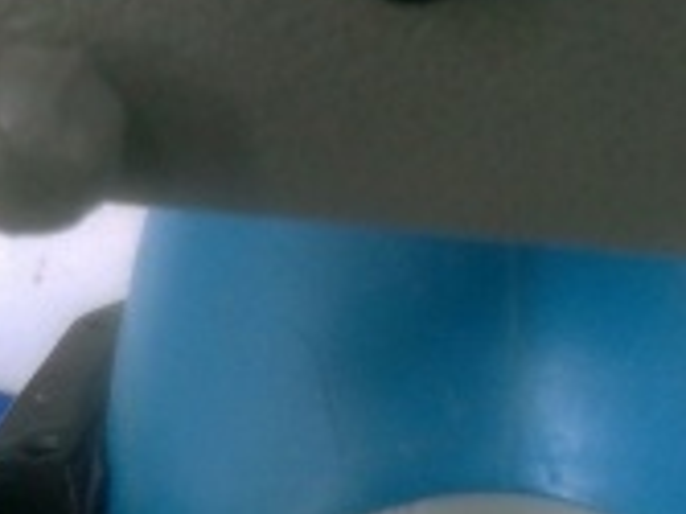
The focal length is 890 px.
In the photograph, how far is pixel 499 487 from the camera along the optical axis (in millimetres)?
64

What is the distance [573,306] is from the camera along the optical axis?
0.067 metres

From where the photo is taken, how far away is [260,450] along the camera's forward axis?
6.8 centimetres

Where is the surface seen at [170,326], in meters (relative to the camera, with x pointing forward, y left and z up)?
(0.075, 0.015, -0.006)

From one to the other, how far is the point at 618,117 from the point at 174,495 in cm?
4.6

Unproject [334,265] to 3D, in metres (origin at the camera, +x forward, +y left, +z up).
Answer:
(0.069, 0.001, -0.001)

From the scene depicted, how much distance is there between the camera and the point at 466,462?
6.4 cm

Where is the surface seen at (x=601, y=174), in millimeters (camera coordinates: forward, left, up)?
(44, -13, 4)

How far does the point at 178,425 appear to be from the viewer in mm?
72

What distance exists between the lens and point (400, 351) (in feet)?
0.218

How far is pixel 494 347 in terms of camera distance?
66 millimetres

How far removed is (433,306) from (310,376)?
11 millimetres

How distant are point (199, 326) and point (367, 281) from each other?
1.5 cm

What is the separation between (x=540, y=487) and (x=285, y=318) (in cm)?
2.3

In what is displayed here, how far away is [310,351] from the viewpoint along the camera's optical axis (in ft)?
0.222

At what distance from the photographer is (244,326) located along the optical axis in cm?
7.0

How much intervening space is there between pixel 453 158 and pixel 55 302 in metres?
0.341
